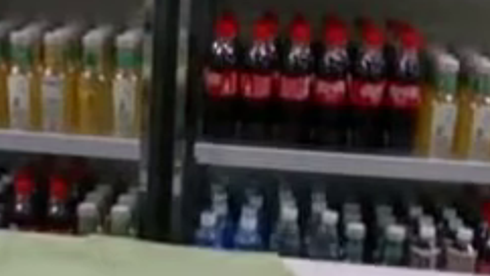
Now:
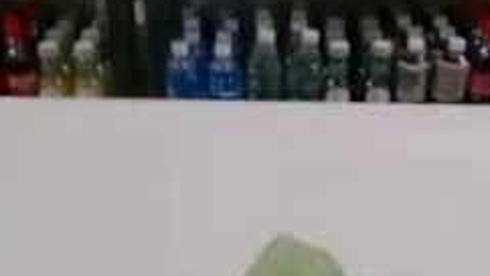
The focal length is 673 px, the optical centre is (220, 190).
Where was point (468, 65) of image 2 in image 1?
[476, 254]
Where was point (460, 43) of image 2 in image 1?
[468, 234]
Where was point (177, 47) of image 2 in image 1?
[205, 218]
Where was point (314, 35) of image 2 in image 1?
[333, 216]
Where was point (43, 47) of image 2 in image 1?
[83, 208]
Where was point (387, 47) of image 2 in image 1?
[400, 232]
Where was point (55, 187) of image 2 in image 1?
out of view
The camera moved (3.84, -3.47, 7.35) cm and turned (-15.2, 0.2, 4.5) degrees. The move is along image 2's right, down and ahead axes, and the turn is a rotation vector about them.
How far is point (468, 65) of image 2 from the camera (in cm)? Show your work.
Match in image 1: (476, 254)
Lens distortion: small
Without the rotation = (476, 254) rotated by (15.2, -0.2, -4.5) degrees = (474, 54)
Disparity in y = 54 - 65 = -11 px
Pixels from centre = 54 - 190 = -136 px
Depth = (focal length · move down - pixels from centre · move ahead) / disparity = (673 · (-3.47) - (-136) · 7.35) / (-11) = (-2335.31 - (-999.6)) / (-11) = -1335.71 / (-11) = 121.4 cm
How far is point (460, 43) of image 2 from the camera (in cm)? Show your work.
Match in image 1: (468, 234)
Lens distortion: small
Without the rotation = (468, 234) rotated by (15.2, -0.2, -4.5) degrees = (466, 34)
Disparity in y = 34 - 43 = -9 px, too small to triangulate
Estimated depth ≈ 122.4 cm
